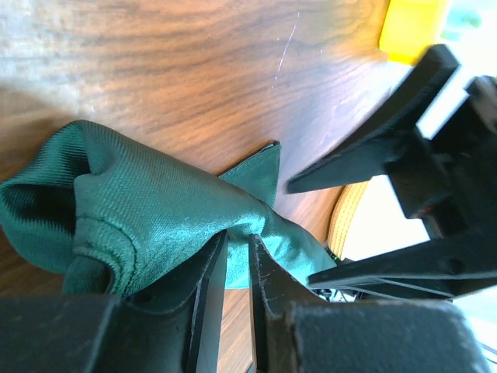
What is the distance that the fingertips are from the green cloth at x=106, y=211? 3.1 inches
